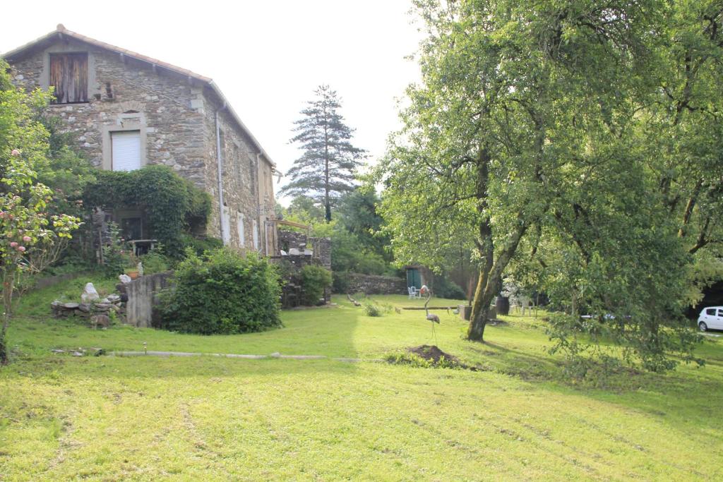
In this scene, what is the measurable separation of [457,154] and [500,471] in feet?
25.6

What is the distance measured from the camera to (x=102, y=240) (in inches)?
543

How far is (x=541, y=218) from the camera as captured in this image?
9102 millimetres

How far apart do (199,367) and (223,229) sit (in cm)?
1124

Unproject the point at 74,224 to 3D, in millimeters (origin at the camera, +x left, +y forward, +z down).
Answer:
(3587, 6500, -203)

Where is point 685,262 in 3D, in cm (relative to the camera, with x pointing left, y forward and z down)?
(-585, 938, 39)

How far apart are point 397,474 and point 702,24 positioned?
12.6 m

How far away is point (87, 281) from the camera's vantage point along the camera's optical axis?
468 inches

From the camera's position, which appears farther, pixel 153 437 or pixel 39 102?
pixel 39 102

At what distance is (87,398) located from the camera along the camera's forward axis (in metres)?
5.58

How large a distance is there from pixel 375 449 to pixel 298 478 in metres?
1.02

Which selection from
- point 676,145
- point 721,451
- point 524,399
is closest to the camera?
point 721,451

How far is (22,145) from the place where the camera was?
33.7 ft

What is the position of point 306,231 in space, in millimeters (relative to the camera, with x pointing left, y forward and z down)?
(2993, 28094, -496)

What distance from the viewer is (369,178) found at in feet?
42.4

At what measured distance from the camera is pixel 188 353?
8445mm

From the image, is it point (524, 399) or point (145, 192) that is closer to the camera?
point (524, 399)

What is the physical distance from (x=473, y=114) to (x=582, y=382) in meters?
5.71

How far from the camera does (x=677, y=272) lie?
892 centimetres

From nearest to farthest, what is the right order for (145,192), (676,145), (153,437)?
(153,437) → (676,145) → (145,192)

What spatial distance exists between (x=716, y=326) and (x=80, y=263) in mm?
25730

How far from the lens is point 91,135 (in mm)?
16750

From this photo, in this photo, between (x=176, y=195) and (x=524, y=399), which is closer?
(x=524, y=399)
